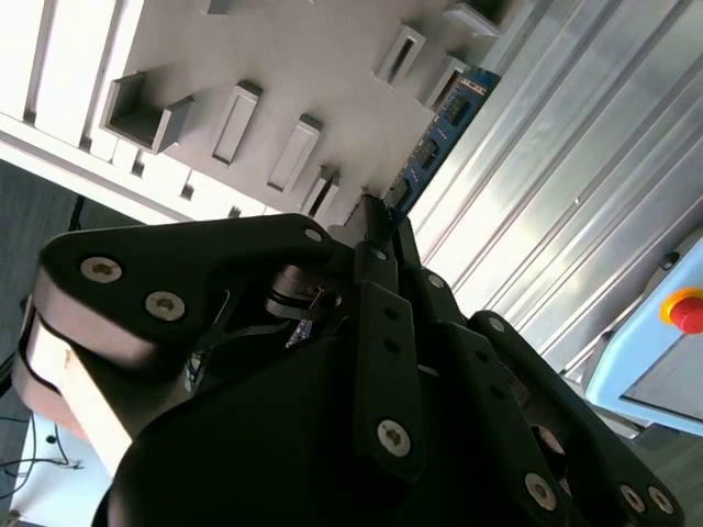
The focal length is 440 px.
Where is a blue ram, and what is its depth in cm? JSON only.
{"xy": [445, 122], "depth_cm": 14.9}
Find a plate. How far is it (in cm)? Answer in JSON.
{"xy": [309, 66], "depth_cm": 29.2}
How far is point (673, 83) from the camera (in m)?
0.305
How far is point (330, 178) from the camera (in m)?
0.320
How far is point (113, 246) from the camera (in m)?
0.081
